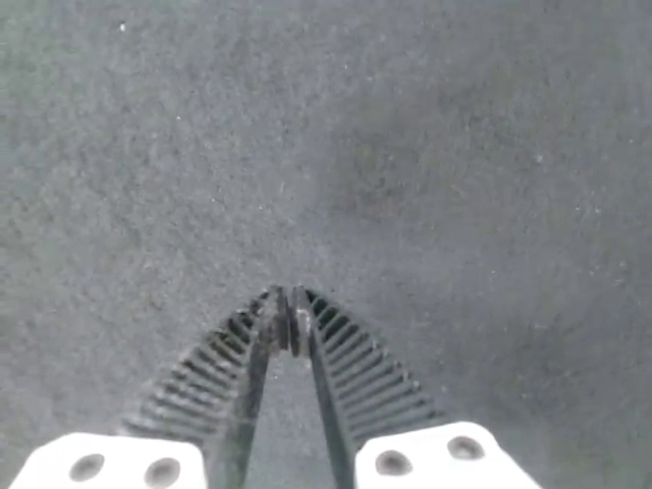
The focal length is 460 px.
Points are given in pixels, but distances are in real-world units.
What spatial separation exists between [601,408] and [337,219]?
0.389 ft

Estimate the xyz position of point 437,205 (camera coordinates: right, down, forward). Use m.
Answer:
(0.039, -0.011, 0.155)

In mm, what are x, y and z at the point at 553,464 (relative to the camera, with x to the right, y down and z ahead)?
(86, 84, 172)

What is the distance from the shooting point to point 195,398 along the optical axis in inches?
3.50

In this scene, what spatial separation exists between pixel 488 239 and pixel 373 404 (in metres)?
0.09

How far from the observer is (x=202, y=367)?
0.10 m

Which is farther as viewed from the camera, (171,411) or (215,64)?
(215,64)

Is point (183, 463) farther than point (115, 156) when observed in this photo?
No

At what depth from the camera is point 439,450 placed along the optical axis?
0.08m

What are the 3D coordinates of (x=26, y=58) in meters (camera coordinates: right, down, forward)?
(-0.092, -0.056, 0.146)

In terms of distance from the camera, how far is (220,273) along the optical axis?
0.517 ft

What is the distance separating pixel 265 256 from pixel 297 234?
0.044 ft

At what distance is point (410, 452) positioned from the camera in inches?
2.99

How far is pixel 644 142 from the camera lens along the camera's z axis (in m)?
0.15

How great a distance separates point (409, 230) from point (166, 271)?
0.08m

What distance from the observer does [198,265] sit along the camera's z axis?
0.515 ft

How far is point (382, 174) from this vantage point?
15.3 centimetres

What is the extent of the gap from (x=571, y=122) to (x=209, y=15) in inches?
4.74

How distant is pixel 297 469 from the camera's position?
0.553ft

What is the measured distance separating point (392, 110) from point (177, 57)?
0.230 ft
